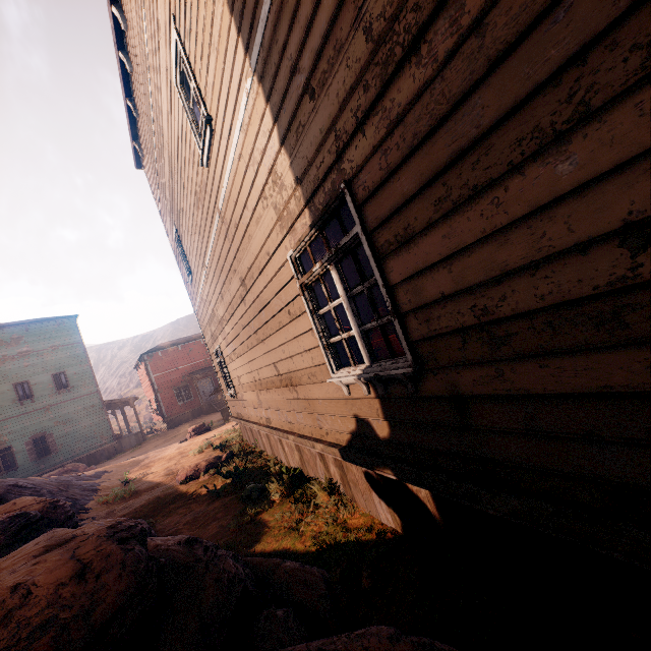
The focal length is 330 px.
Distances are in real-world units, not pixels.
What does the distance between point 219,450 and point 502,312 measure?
11590mm

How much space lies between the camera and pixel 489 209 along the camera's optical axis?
160cm

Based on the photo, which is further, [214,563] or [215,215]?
[215,215]

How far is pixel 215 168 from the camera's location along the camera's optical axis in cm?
505

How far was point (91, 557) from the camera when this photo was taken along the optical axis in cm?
187

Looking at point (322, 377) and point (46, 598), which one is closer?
point (46, 598)

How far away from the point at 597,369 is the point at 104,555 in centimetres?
278

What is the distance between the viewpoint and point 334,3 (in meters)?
2.05

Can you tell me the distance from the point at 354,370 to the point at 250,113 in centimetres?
293

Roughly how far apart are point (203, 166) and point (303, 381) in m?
3.95

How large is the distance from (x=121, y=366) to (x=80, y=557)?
84886mm

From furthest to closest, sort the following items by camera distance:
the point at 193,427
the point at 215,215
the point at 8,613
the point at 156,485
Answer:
the point at 193,427 → the point at 156,485 → the point at 215,215 → the point at 8,613

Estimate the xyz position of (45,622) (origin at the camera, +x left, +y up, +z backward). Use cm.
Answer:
(123, -130, -143)

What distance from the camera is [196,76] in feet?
15.0

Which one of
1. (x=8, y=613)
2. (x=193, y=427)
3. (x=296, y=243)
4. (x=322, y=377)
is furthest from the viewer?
(x=193, y=427)

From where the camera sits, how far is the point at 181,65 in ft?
16.7

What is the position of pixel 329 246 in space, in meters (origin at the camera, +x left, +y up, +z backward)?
(-0.03, 0.75, -3.08)

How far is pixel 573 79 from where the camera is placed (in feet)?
3.95

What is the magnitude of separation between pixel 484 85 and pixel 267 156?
8.25 feet

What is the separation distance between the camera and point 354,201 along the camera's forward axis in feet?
8.00

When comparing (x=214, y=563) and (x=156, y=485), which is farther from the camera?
(x=156, y=485)

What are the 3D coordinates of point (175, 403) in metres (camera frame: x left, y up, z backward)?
(13.55, -7.03, -29.41)

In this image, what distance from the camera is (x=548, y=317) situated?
1.53 m
